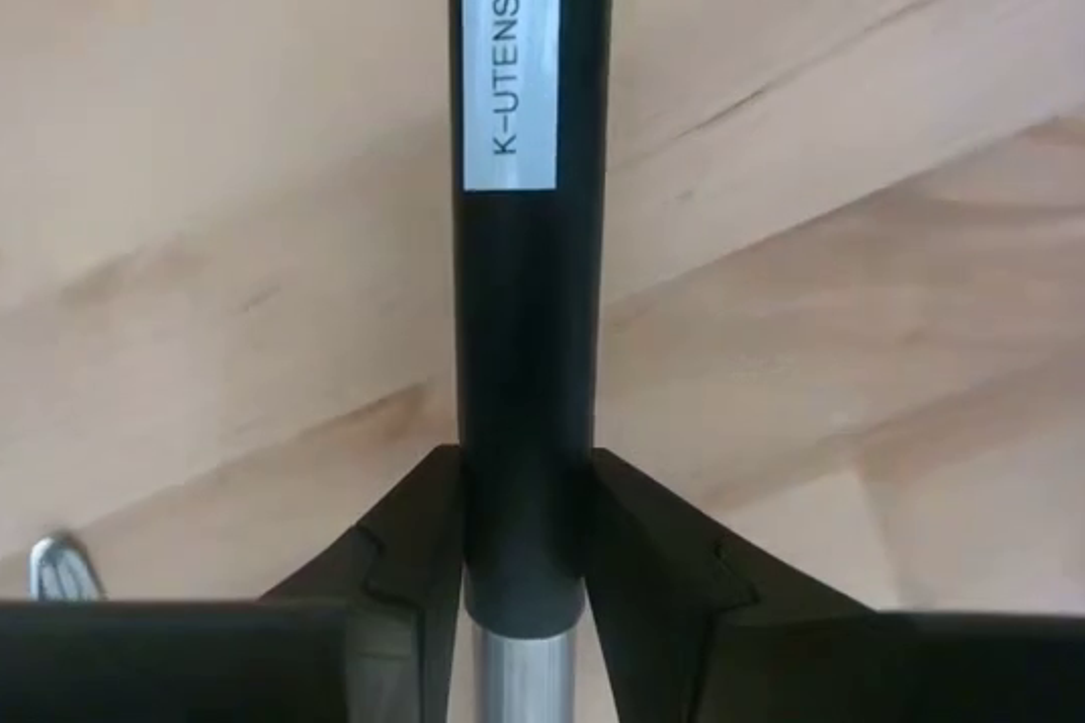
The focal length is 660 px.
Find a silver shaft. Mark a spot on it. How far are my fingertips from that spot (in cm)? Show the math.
Where the fingertips would meet: at (533, 475), depth ≈ 10.9 cm
Silver shaft: at (523, 665), depth ≈ 10.3 cm
Ahead = object depth − fingertip depth = 10.3 − 10.9 = -0.6 cm
Right of the fingertips ≈ -0.2 cm
Down from the fingertips ≈ 2.9 cm
Straight-line distance = √(ahead² + right² + down²) = √((-0.6)² + (-0.2)² + 2.9²) = 3.0 cm
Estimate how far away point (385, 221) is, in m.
0.127
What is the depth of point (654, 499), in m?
0.084
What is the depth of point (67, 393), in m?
0.132
